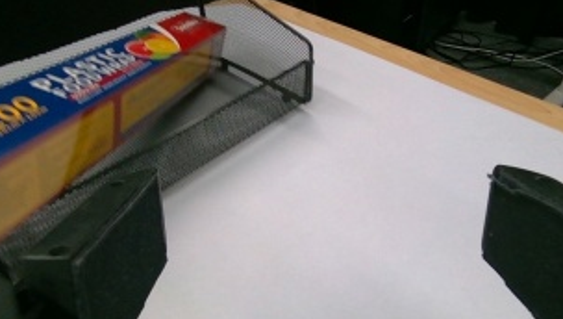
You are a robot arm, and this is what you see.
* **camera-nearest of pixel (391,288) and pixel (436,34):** Pixel (391,288).
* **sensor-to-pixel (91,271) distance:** 6.5 cm.
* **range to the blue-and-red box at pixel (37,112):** 23.7 cm.
